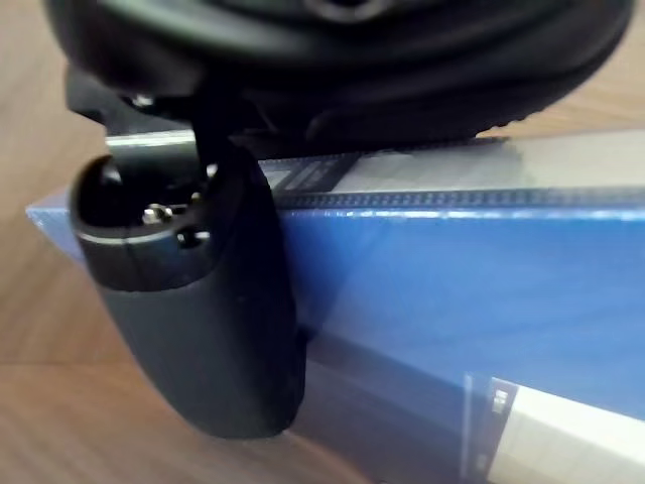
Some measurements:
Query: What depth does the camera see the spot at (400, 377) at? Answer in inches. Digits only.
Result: 3.3
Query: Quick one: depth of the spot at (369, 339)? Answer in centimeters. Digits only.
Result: 8.2
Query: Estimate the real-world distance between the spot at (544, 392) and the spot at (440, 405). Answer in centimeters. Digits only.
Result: 2.7
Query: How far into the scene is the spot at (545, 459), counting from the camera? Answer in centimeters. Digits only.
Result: 7.4
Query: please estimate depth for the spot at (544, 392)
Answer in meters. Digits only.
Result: 0.066
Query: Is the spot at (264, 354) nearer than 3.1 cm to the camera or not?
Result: No
